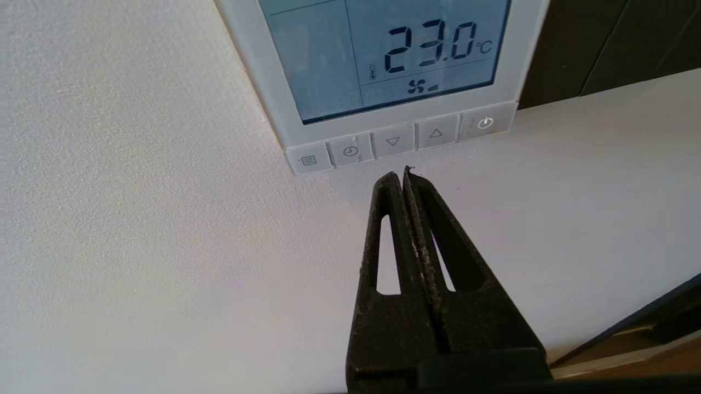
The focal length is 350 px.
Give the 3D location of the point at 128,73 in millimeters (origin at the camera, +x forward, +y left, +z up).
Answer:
(123, 78, 44)

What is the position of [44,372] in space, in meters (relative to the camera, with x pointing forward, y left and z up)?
(0.318, 0.280, -0.157)

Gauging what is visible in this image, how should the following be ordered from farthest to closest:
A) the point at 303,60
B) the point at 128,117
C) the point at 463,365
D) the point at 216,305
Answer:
the point at 216,305 → the point at 128,117 → the point at 303,60 → the point at 463,365

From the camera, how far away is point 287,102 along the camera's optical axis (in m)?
0.111

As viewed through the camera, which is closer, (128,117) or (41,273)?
(128,117)

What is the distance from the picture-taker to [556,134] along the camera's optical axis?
0.177 metres

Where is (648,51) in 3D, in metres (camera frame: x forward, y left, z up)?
(0.126, -0.107, 0.053)

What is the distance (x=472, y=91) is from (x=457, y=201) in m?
0.101

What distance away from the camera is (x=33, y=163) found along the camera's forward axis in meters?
0.148

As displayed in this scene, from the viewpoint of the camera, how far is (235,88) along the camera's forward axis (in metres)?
0.133

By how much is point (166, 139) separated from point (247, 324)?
0.216 meters

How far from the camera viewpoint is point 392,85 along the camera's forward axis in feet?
0.369

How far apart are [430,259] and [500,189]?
0.139 metres

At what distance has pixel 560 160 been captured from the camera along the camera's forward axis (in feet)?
0.643

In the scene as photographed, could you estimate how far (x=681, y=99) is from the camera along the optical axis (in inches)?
6.76

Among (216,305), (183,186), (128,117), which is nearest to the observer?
(128,117)

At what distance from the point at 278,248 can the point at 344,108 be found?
135mm

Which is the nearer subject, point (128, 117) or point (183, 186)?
point (128, 117)

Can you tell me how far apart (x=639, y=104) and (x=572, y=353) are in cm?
66.1

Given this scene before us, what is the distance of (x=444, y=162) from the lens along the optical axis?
177 mm

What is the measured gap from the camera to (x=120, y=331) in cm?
28.4

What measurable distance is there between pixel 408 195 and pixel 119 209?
0.151 metres
